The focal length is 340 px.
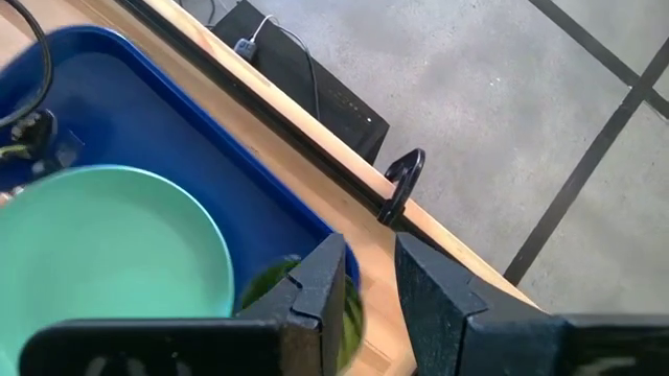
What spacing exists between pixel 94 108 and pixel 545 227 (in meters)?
1.51

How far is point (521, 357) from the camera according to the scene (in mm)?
46

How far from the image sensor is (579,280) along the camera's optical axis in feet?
4.47

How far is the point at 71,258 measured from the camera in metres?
0.35

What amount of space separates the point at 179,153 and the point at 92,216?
11.0cm

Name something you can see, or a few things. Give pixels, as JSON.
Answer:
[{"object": "cup", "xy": [266, 282]}]

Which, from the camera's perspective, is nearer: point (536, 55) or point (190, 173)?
point (190, 173)

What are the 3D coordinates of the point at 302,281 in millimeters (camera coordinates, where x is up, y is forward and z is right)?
(-19, 71, -8)

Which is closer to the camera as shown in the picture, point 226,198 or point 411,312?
point 411,312

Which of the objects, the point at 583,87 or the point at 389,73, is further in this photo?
the point at 583,87

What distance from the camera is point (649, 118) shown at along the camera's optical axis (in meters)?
1.49

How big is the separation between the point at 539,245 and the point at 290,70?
1.19 m

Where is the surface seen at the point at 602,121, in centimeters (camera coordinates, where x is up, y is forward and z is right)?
(29.2, 145.6, 113.6)

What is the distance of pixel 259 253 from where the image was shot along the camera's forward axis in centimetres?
38.5

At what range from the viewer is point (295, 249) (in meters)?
0.39

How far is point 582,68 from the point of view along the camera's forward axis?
1472 millimetres

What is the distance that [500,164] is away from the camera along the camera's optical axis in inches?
54.02

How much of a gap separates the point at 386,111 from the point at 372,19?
390 mm
